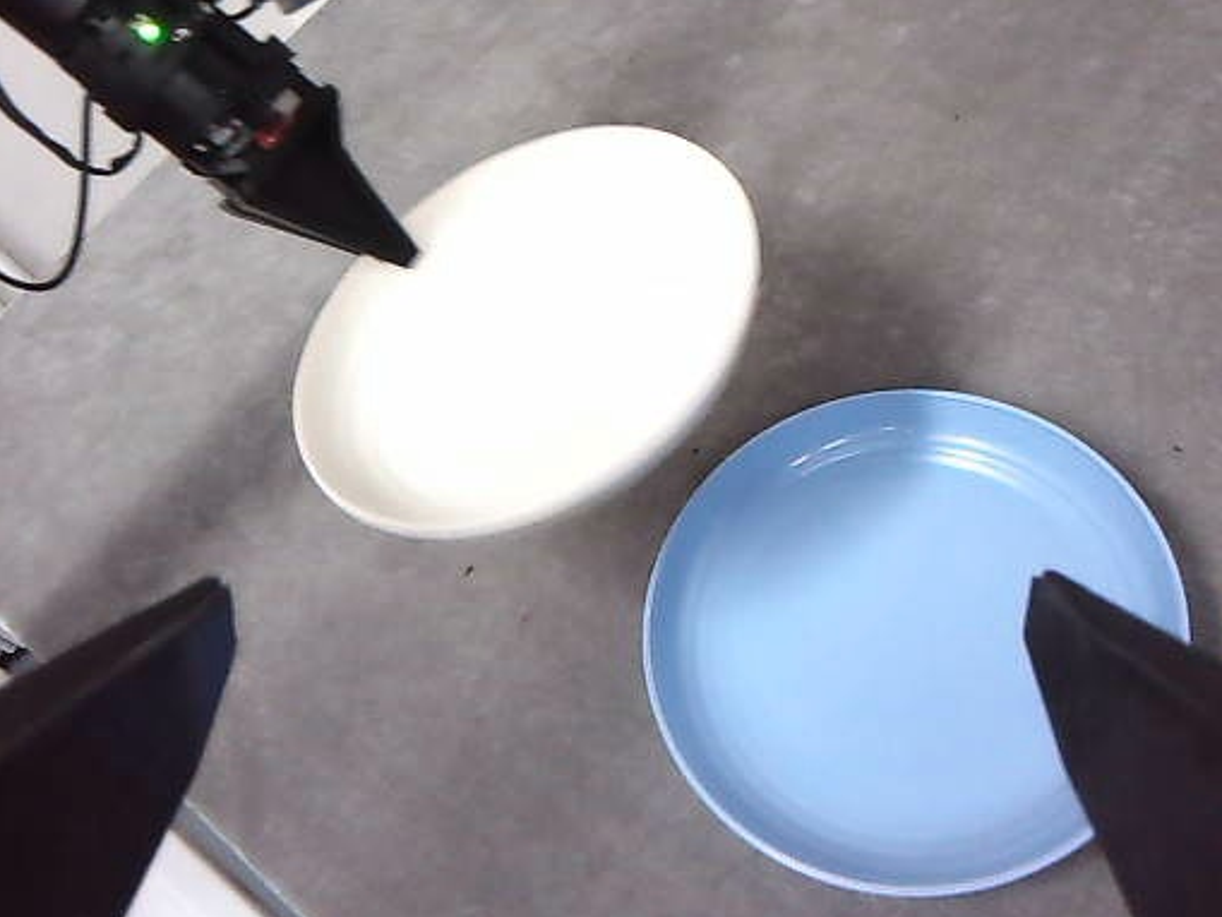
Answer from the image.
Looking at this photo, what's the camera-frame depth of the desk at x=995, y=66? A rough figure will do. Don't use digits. Twenty-three inches
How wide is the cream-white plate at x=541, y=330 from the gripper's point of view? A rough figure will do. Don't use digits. Seven inches
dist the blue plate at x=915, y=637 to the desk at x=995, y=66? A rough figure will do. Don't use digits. Thirteen inches
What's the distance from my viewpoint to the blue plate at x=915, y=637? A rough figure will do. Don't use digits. Sixteen inches
